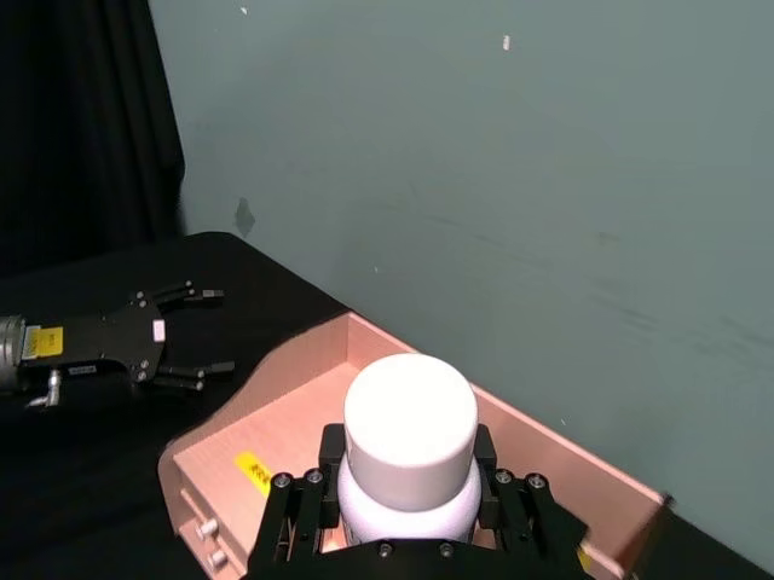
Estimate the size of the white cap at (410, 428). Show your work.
True span ≈ 4.1 cm
Edge pixels: (410, 353), (410, 510)
Apparent span = 510 - 353 = 157 px
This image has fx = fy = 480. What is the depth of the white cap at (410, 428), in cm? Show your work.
Depth = focal length × true span / apparent span = 480 × 4.1 / 157 = 12.5 cm
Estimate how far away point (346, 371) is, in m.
0.44
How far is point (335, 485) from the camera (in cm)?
14.0
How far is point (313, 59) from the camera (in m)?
0.60
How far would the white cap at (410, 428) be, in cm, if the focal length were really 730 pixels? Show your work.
Depth = focal length × true span / apparent span = 730 × 4.1 / 157 = 19.1 cm
